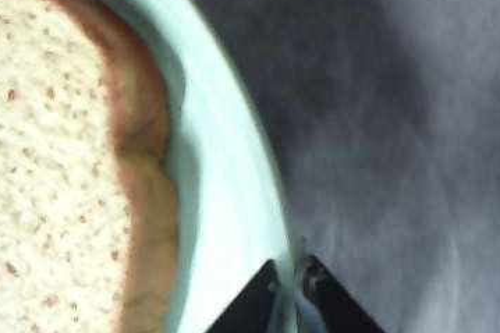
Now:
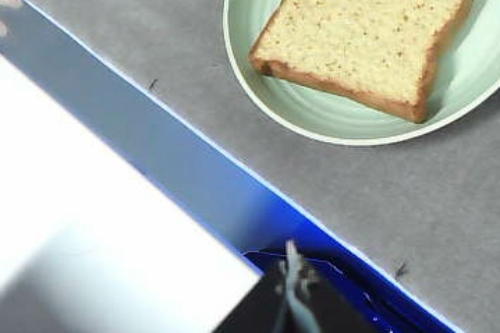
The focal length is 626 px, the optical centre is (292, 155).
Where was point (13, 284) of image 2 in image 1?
out of view
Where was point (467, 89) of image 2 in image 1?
out of view
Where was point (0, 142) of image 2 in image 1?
out of view
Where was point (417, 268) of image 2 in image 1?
out of view
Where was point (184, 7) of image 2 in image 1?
out of view
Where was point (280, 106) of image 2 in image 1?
out of view
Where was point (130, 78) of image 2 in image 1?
out of view
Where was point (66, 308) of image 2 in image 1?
out of view
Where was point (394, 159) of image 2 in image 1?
out of view
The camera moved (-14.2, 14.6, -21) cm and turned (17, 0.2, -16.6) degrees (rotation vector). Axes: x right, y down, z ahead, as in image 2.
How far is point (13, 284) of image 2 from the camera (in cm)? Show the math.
Same point in image 1: out of view, so can't triangulate
Depth by eye ≈ 42.9 cm
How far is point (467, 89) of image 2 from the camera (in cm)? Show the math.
Same point in image 1: out of view, so can't triangulate
Depth by eye ≈ 35.9 cm
